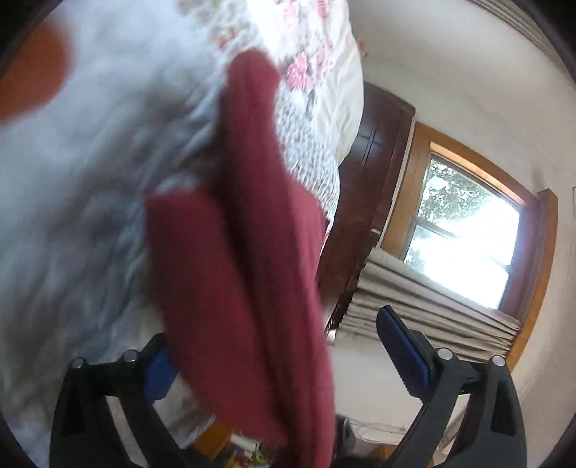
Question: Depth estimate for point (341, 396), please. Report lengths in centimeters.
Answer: 128.6cm.

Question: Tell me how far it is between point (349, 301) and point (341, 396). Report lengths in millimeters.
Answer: 742mm.

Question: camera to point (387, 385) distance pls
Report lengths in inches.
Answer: 48.6in.

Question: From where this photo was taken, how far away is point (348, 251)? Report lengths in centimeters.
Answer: 127.4cm.

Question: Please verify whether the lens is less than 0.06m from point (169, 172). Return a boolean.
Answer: False

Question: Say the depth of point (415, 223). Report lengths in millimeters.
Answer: 1359mm.

